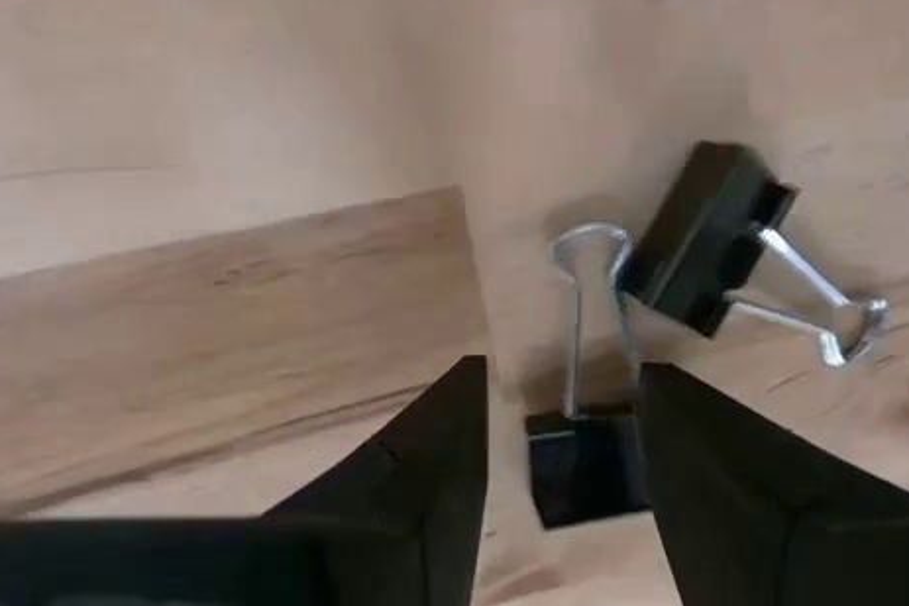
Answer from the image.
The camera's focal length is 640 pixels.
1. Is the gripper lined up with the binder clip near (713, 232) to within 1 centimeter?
No
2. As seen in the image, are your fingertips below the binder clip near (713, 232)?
Yes
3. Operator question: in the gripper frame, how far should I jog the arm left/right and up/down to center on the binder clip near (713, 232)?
Right: 1.1 inches and up: 0.8 inches
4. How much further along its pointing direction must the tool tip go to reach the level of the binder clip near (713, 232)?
Approx. 0.6 inches
